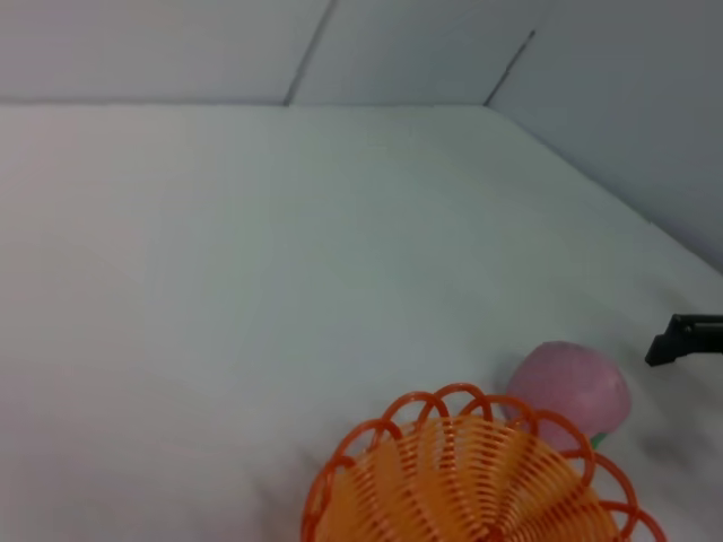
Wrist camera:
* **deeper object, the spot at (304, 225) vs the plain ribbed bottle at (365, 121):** not in the image
* **the spot at (539, 506) depth (from camera):** 31 centimetres
* **the basket at (475, 486) camera range:** 31 centimetres
